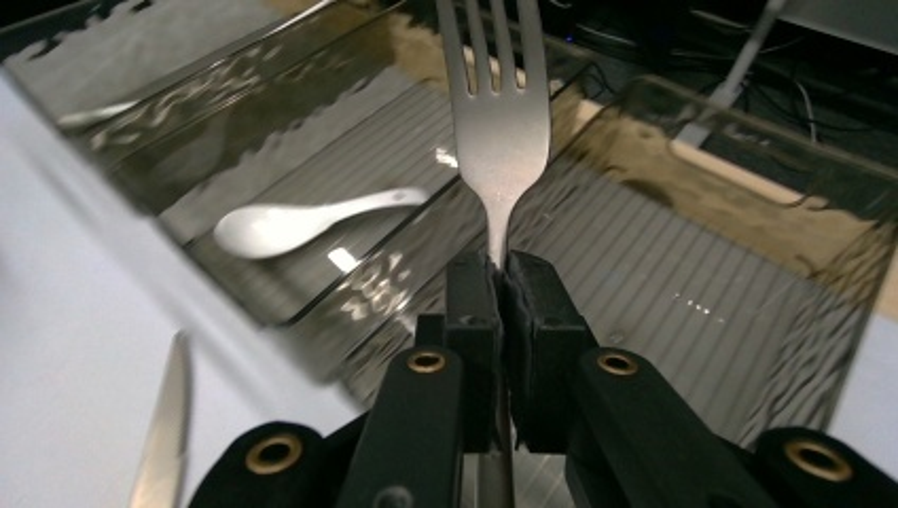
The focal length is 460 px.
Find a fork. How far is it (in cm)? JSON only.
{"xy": [500, 106], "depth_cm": 10.8}
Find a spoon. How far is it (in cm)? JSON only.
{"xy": [263, 229], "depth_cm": 29.6}
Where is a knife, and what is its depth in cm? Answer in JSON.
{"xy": [159, 470], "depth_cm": 23.0}
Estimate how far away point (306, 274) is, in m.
0.296
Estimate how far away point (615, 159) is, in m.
0.332
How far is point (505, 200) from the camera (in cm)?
9.9
